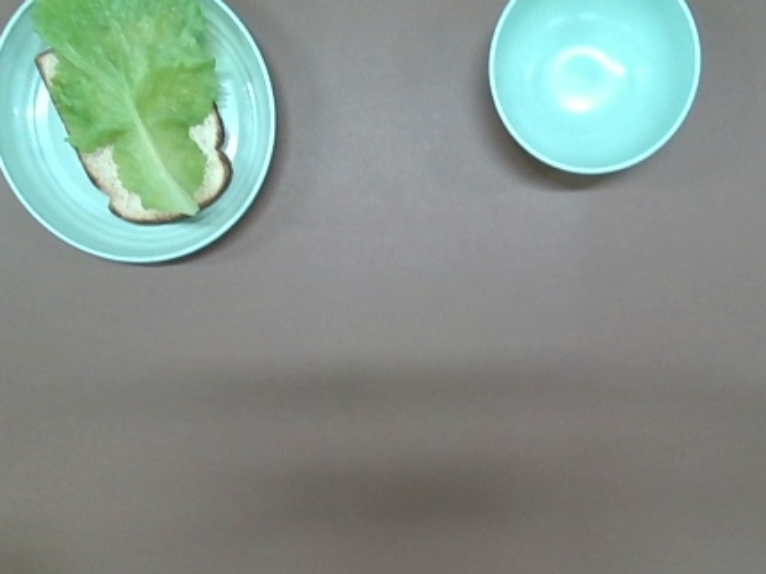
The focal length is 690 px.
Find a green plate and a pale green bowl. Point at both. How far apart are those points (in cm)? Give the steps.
Green plate: pixel (36, 157), depth ≈ 48.9 cm
Pale green bowl: pixel (594, 50), depth ≈ 47.5 cm
Gap in the image plane ≈ 40.0 cm
Depth gap = 48.9 − 47.5 = 1.4 cm
Total distance = √(gap in the image plane² + depth gap²) = √(40.0² + 1.4²) = 40.0 cm
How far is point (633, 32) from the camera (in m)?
0.464
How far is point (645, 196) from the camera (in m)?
0.504
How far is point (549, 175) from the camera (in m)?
0.502
